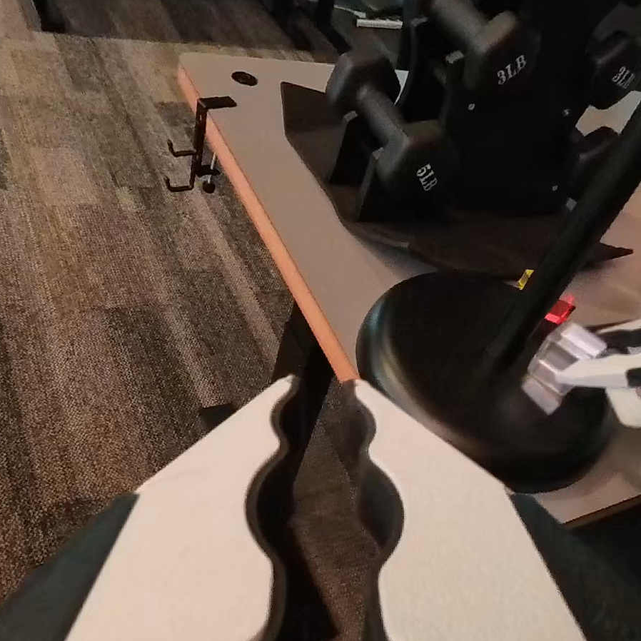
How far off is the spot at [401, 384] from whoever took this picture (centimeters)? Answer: About 46.4 centimeters from the camera.
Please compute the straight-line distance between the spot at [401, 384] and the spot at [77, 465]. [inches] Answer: Around 34.8 inches.
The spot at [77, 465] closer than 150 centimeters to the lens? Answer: Yes
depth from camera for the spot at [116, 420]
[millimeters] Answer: 1212 millimeters from the camera.
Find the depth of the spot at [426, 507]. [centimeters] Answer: It's about 8.9 centimeters away.
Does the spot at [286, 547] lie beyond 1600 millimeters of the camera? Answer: No
